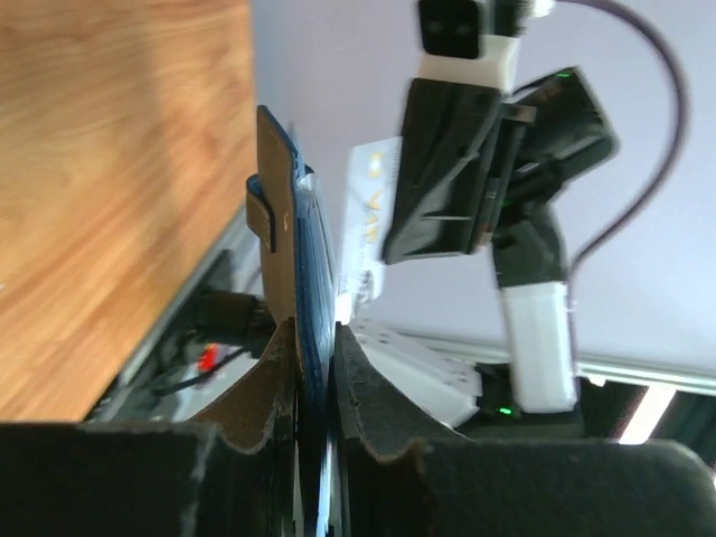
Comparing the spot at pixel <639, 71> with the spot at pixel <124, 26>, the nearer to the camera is the spot at pixel <124, 26>.
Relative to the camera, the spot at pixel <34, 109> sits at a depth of 27cm.
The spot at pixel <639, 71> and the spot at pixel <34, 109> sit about 67cm from each other.
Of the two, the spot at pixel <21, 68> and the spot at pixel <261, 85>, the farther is the spot at pixel <261, 85>.
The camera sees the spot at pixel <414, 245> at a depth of 28cm.
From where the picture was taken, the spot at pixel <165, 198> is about 44cm away.
